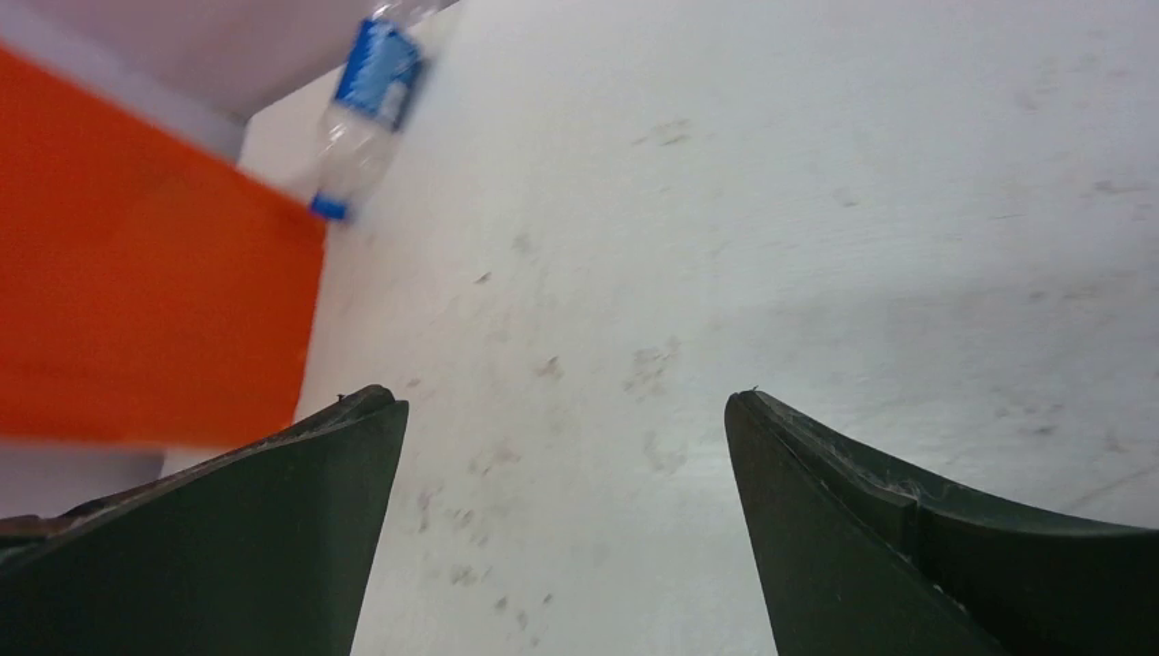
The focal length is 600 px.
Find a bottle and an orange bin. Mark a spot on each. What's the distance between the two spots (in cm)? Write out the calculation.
Bottle: at (384, 62), depth ~ 49.6 cm
Orange bin: at (163, 253), depth ~ 43.2 cm
Gap across the image ~ 22.1 cm
Depth gap = 49.6 - 43.2 = 6.4 cm
Total distance = sqrt(gap across the image**2 + depth gap**2) = sqrt(22.1**2 + 6.4**2) = 23.0 cm
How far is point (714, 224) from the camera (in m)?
0.321
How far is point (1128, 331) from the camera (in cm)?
21.1
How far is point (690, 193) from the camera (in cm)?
33.6
